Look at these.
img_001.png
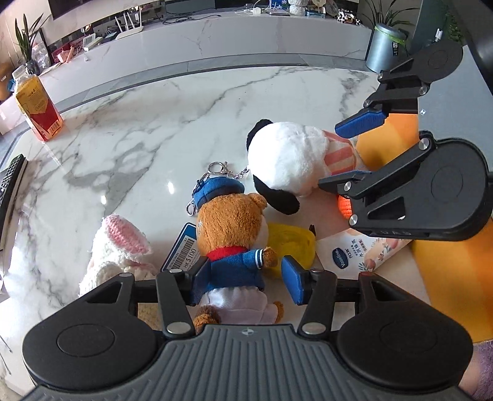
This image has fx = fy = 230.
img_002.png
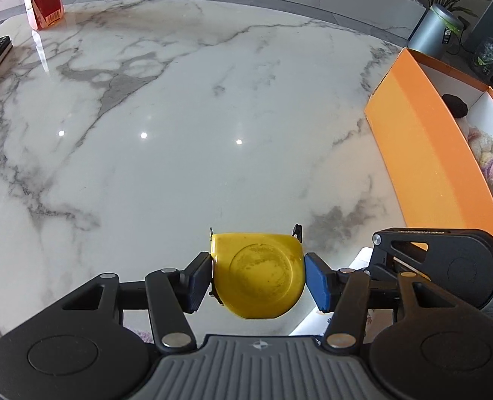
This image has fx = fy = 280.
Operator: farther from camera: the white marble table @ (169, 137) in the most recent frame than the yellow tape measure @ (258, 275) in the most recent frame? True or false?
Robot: True
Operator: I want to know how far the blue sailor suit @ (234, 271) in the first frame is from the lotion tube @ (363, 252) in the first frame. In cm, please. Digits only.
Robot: 13.2
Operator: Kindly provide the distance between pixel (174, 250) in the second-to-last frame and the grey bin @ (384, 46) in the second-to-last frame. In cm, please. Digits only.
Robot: 183.9
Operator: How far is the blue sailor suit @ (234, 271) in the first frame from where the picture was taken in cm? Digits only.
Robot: 15.4
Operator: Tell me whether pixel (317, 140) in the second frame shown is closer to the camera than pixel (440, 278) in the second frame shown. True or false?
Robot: False
